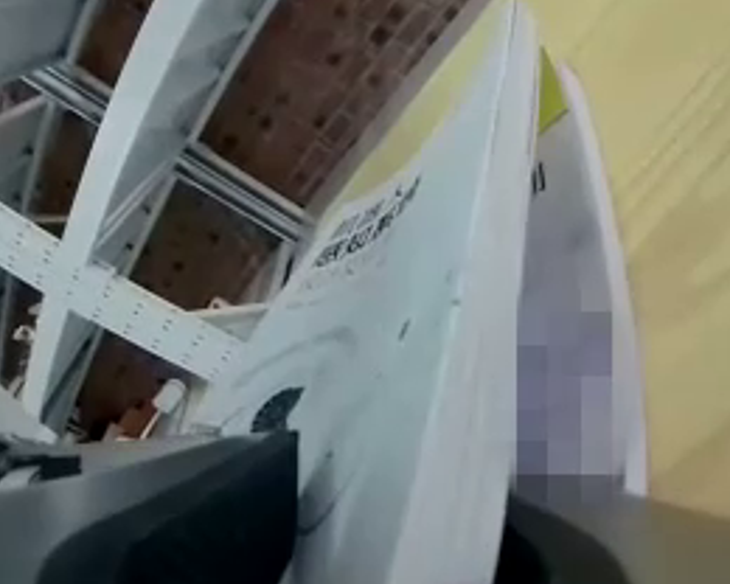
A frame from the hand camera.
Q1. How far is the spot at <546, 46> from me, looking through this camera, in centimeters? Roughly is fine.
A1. 22

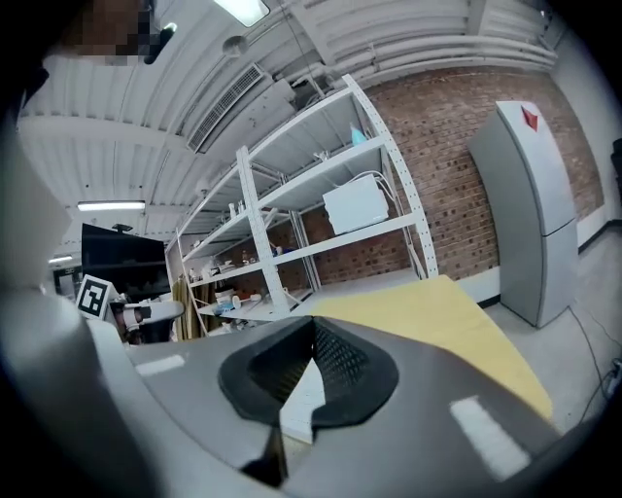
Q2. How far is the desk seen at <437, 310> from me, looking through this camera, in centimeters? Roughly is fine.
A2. 32

